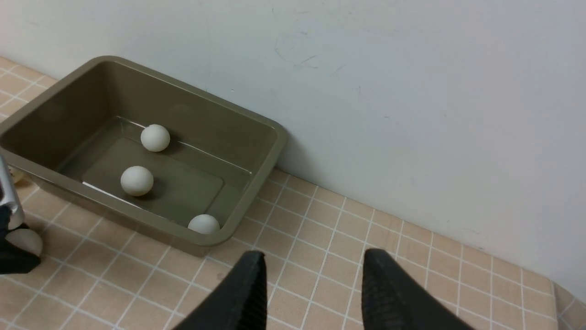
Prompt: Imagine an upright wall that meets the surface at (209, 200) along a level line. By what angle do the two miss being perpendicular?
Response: roughly 1°

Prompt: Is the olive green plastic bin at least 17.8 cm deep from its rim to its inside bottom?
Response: no

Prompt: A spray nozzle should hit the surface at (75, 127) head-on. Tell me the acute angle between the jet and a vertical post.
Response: roughly 77°

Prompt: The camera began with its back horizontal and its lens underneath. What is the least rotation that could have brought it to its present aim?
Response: roughly 44°

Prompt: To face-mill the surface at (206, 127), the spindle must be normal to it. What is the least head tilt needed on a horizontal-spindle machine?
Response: roughly 7°

